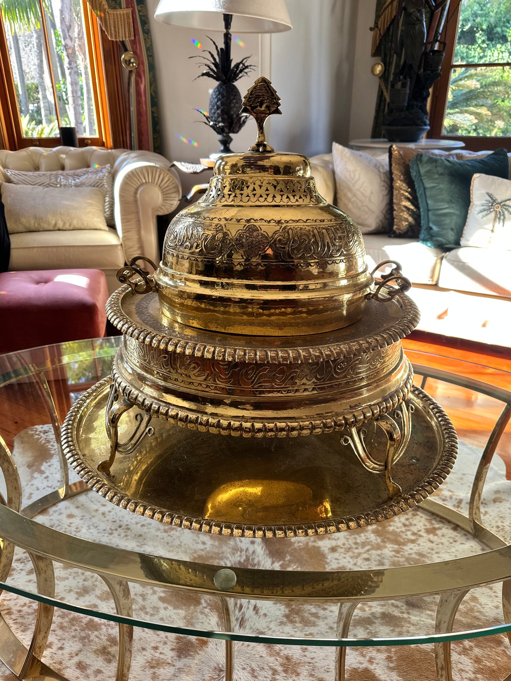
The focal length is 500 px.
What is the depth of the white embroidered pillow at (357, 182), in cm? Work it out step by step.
Opposite edges: (359, 151), (367, 233)
True size ~ 34.4 cm
Size in the image = sqrt((367 - 359)**2 + (233 - 151)**2) = 82 px
Distance from the camera = focal length * true size / size in the image = 500 * 34.4 / 82 = 209.8 cm
